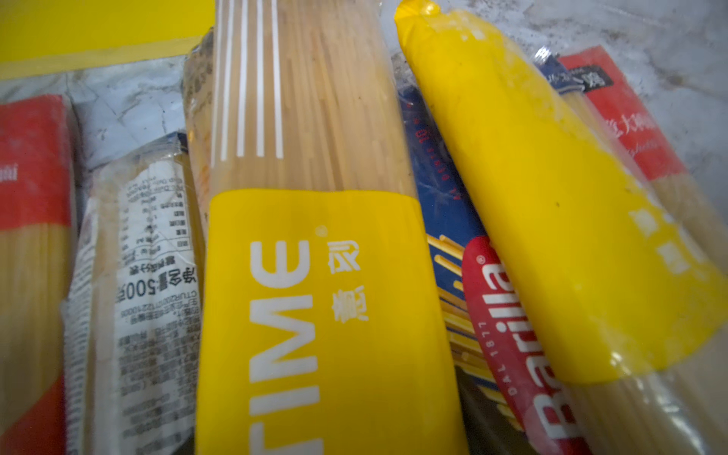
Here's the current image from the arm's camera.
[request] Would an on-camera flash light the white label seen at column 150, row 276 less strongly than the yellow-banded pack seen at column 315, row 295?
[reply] yes
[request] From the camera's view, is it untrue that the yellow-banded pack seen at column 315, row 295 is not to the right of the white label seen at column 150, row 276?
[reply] yes
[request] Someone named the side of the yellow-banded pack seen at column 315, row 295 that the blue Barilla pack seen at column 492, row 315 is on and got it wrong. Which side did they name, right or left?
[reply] left
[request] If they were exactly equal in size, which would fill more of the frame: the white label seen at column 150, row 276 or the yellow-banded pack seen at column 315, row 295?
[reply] the yellow-banded pack
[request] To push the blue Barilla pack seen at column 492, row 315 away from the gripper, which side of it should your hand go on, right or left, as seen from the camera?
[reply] left
